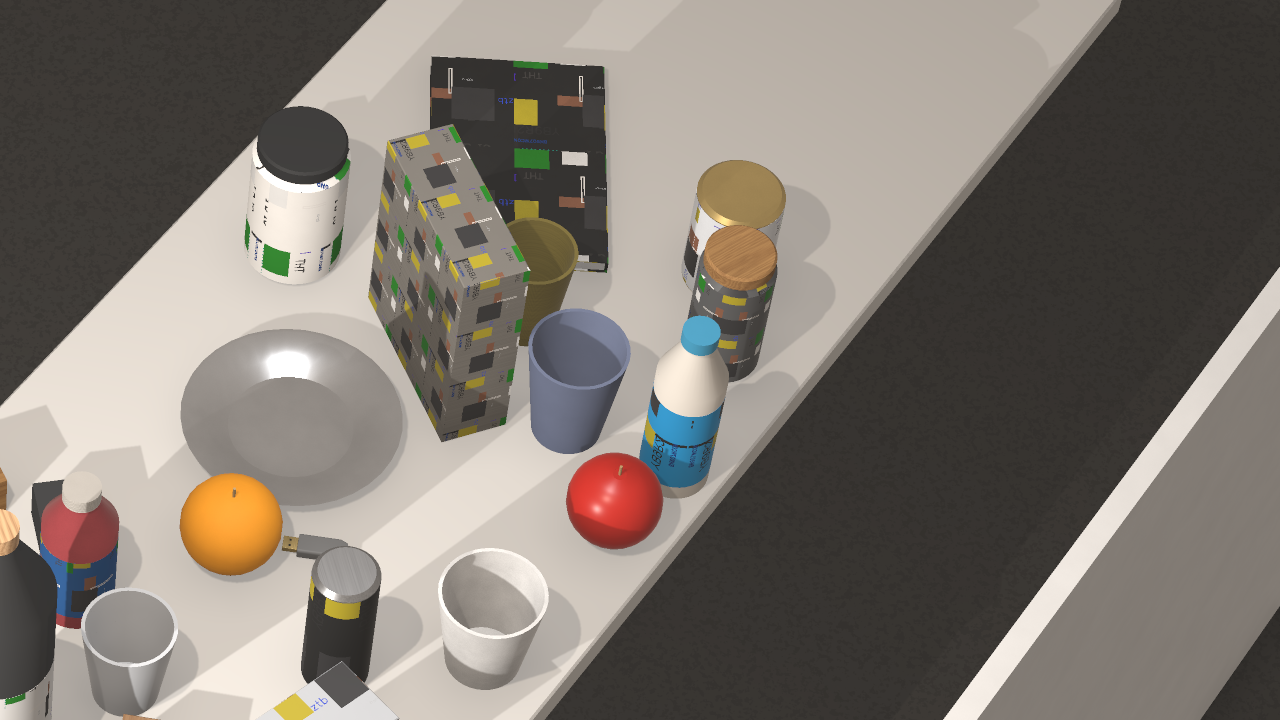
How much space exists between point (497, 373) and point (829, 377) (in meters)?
0.992

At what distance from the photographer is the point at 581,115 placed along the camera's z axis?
4325 millimetres

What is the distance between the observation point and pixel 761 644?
480.3 cm

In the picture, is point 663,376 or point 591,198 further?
point 591,198

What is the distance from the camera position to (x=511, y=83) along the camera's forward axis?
14.233 ft

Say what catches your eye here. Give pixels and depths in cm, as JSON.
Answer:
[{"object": "plug", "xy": [310, 545], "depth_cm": 402.0}]

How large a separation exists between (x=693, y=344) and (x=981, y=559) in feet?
3.249

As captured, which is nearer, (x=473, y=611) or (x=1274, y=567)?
(x=473, y=611)

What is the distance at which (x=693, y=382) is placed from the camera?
3995 mm

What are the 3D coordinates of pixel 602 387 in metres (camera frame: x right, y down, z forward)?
(-0.030, 0.022, 4.036)

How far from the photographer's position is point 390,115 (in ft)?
14.165

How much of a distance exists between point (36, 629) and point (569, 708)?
112.9cm

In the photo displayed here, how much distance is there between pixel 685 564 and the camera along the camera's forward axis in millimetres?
4850

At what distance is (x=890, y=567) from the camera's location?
4877 millimetres

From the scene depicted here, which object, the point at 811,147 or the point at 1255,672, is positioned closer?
the point at 811,147

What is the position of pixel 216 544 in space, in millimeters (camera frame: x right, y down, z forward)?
(-329, 143, 3953)

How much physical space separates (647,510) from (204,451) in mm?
358

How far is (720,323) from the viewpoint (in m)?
4.116
